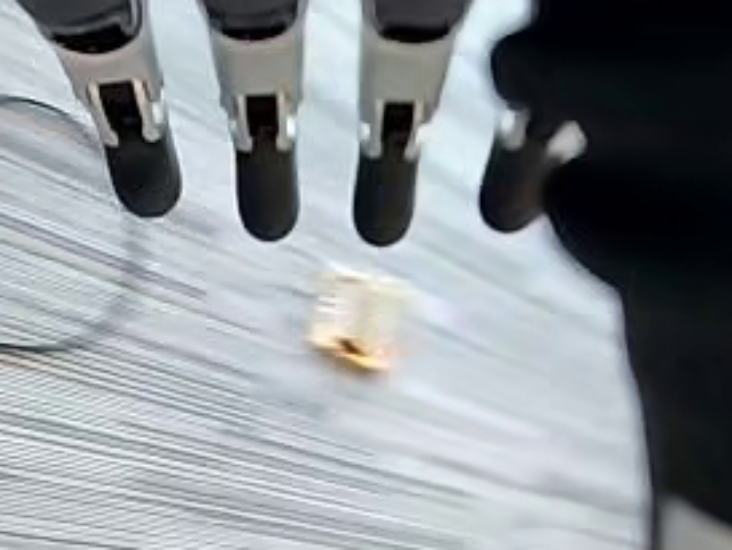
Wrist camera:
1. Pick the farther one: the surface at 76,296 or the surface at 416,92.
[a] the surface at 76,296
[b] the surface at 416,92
[a] the surface at 76,296
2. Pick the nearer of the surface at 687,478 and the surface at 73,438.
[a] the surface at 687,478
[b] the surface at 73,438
[a] the surface at 687,478
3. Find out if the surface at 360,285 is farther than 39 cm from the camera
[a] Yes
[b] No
[a] Yes
